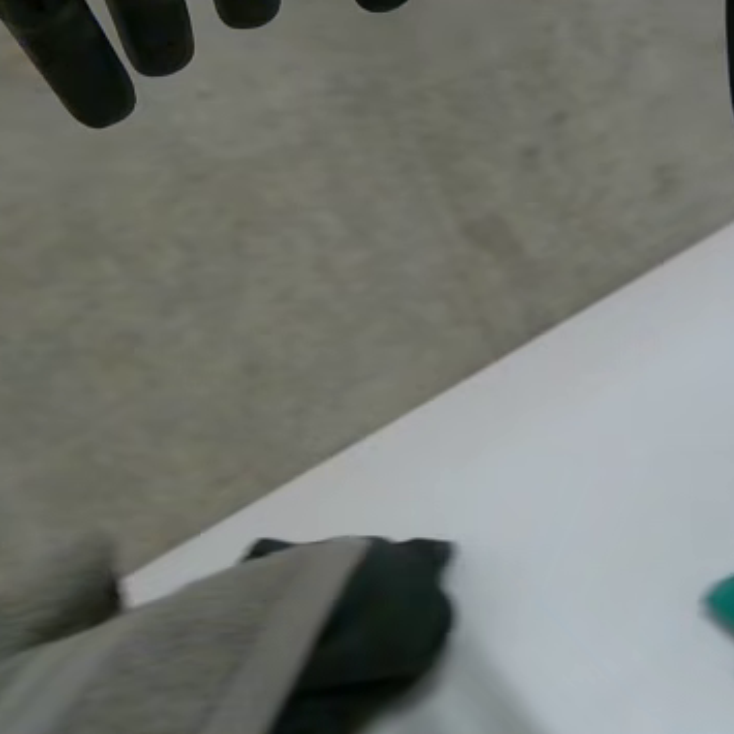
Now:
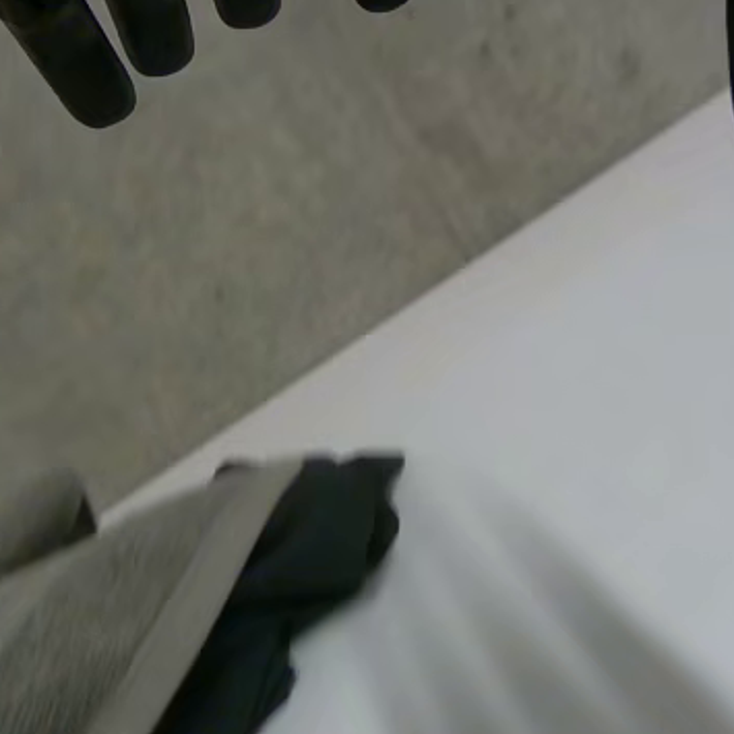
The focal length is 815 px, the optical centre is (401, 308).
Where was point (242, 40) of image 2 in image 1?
[297, 117]
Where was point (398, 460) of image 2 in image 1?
[447, 543]
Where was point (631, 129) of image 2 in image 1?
[665, 238]
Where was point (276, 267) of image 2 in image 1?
[311, 346]
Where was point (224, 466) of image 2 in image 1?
[261, 542]
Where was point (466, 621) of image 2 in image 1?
[541, 721]
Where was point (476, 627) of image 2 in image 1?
[553, 728]
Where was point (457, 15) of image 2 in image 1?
[508, 117]
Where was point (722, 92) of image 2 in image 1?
out of view
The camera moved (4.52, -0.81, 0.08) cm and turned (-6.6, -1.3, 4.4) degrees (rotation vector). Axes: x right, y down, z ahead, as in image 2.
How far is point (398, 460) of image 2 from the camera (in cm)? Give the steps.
In image 1: (447, 543)
Lens distortion: small
Corrected for the turn = (447, 543) rotated by (6.6, 1.3, -4.4) degrees = (478, 440)
Disparity in x = 478 − 398 = 80 px
Pixels from centre = 478 − 401 = 77 px
Depth = (focal length × move right − pixels from centre × move ahead) / disparity = (815 × 4.52 − 77 × 0.08) / 80 = (3683.8 − 6.16) / 80 = 3677.64 / 80 = 46.0 cm
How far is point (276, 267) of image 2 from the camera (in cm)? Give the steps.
In image 1: (311, 346)
Lens distortion: small
Corrected for the turn = (311, 346) rotated by (6.6, 1.3, -4.4) degrees = (329, 258)
Disparity in x = 329 − 276 = 53 px
Pixels from centre = 329 − 401 = -72 px
Depth = (focal length × move right − pixels from centre × move ahead) / disparity = (815 × 4.52 − (-72) × 0.08) / 53 = (3683.8 − (-5.76)) / 53 = 3689.56 / 53 = 69.6 cm
